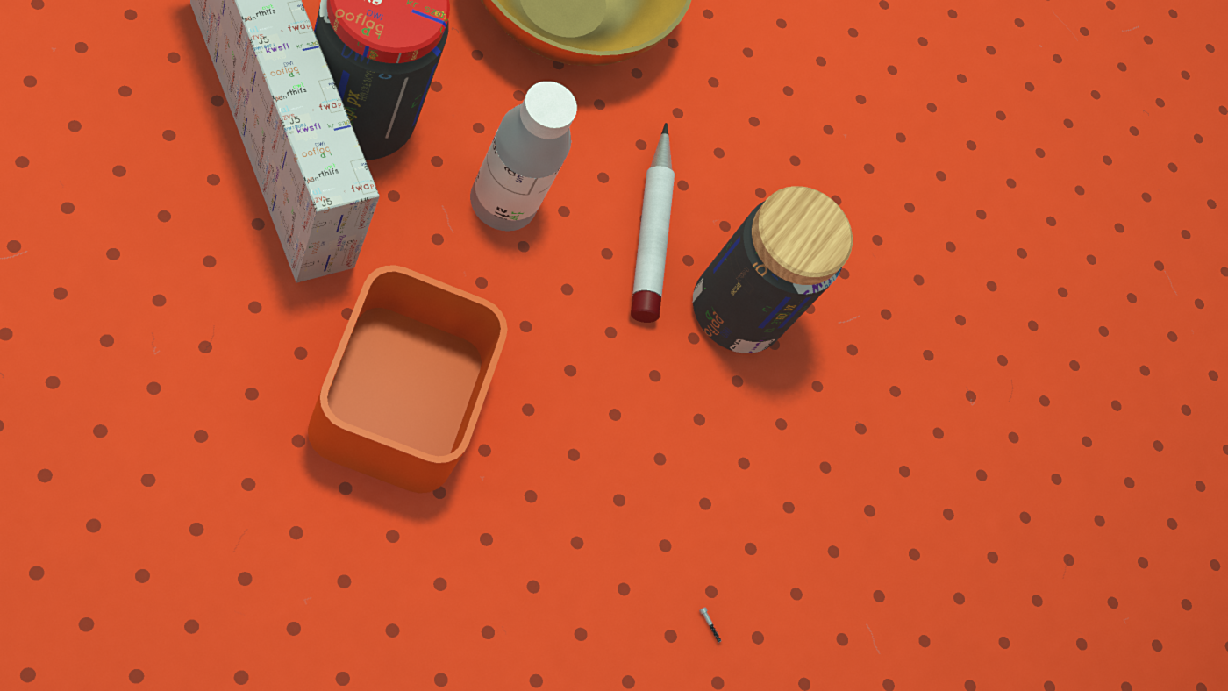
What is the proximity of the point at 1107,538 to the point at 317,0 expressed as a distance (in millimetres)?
613

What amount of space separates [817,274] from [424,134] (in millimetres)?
271

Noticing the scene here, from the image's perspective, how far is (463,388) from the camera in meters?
1.005

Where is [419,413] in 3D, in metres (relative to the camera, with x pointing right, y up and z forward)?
(-0.113, -0.040, 0.992)

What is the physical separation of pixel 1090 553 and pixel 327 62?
1.857ft

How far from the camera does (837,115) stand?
1.165 meters

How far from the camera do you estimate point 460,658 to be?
37.27 inches

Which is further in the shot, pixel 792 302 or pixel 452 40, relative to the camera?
pixel 452 40

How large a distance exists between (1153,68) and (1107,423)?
0.300 metres

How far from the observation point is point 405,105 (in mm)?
994

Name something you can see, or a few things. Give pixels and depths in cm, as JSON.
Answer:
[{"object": "bottle", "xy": [524, 158], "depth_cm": 97.9}, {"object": "jar", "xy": [772, 269], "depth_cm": 97.5}]

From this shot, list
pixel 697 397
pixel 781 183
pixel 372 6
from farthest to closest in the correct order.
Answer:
pixel 781 183 > pixel 697 397 > pixel 372 6

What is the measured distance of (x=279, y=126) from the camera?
3.093 feet

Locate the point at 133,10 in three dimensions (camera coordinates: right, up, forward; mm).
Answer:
(-294, 206, 1043)

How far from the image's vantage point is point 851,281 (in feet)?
3.661

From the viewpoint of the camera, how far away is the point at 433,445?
0.987 metres

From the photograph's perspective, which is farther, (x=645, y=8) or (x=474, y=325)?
(x=645, y=8)

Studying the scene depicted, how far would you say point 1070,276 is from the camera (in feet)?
3.835
